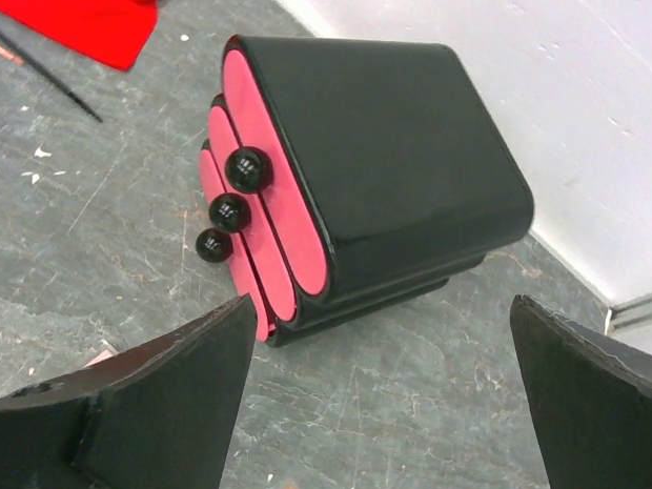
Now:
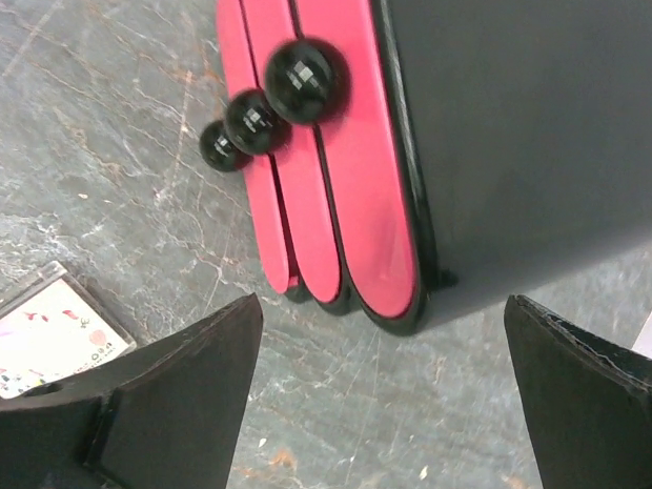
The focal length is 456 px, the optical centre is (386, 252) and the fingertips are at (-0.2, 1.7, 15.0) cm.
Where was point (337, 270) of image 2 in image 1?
[291, 288]
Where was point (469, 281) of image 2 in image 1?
[357, 246]
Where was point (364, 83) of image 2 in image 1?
[279, 165]
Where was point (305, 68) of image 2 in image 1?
[246, 161]
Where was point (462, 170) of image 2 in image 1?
[337, 190]
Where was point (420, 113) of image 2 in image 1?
[306, 164]
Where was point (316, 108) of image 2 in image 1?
[255, 179]
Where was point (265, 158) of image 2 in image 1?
[238, 239]
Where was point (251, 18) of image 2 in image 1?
[216, 152]
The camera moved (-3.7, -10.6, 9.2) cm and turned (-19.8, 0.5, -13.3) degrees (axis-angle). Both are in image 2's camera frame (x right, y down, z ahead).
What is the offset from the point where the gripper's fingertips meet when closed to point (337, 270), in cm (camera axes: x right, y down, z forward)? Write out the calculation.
In image 1: (291, 288)
Lens distortion: small
With the camera's turn undone = (291, 288) rotated by (19.8, -0.5, 13.3) degrees = (296, 104)
Disparity in y = 104 - 270 = -166 px
Pixels from centre = 104 - 252 = -148 px
Depth = (focal length · move down - pixels from centre · move ahead) / disparity = (456 · (-10.6) - (-148) · 9.2) / (-166) = (-4833.6 - (-1361.6)) / (-166) = -3472 / (-166) = 20.9 cm
Right of the camera = (x - centre x) · depth / focal length = (337 - 386) · 20.9 / 456 = -2.2 cm
Down from the camera = (y - centre y) · depth / focal length = (270 - 252) · 20.9 / 456 = 0.8 cm
Offset = (right, down, depth) - fingertips = (-2.2, 0.8, 20.9) - (-0.2, 1.7, 15.0) = (-2.0, -0.9, 5.9) cm
Would closing now pinch that exact spot? no
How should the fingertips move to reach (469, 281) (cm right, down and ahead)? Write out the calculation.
In image 1: (357, 246)
Lens distortion: small
With the camera's turn undone = (357, 246) rotated by (19.8, -0.5, 13.3) degrees = (372, 75)
Disparity in y = 75 - 281 = -206 px
Pixels from centre = 75 - 252 = -177 px
Depth = (focal length · move down - pixels from centre · move ahead) / disparity = (456 · (-10.6) - (-177) · 9.2) / (-206) = (-4833.6 - (-1628.4)) / (-206) = -3205.2 / (-206) = 15.6 cm
Right of the camera = (x - centre x) · depth / focal length = (469 - 386) · 15.6 / 456 = 2.8 cm
Down from the camera = (y - centre y) · depth / focal length = (281 - 252) · 15.6 / 456 = 1.0 cm
Offset = (right, down, depth) - fingertips = (2.8, 1.0, 15.6) - (-0.2, 1.7, 15.0) = (3.0, -0.7, 0.6) cm
Would closing now pinch that exact spot? maybe
